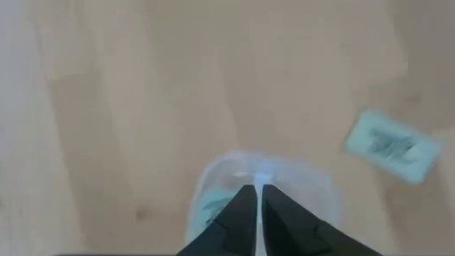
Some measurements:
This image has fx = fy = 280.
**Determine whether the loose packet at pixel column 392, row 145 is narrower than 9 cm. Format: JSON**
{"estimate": true}

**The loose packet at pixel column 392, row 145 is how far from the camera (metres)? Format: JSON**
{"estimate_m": 0.220}

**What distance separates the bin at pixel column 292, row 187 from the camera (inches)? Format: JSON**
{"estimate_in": 8.7}

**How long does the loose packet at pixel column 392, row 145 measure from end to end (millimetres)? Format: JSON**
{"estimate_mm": 68}

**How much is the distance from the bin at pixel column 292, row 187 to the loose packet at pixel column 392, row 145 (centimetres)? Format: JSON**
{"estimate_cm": 8.5}

